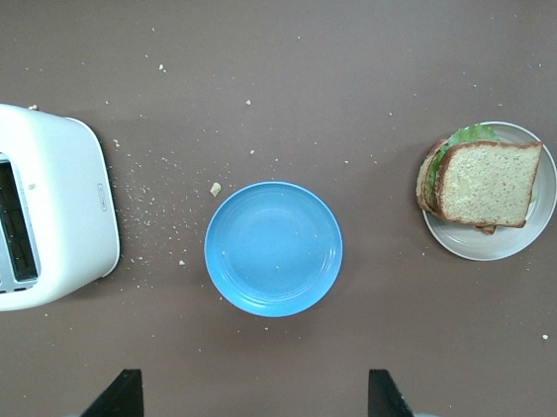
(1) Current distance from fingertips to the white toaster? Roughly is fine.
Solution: Roughly 345 mm.
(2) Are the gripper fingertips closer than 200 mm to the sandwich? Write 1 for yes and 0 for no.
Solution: 0
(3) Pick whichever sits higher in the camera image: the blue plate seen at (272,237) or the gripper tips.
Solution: The blue plate seen at (272,237).
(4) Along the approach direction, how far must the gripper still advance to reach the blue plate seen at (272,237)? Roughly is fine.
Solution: Roughly 404 mm.
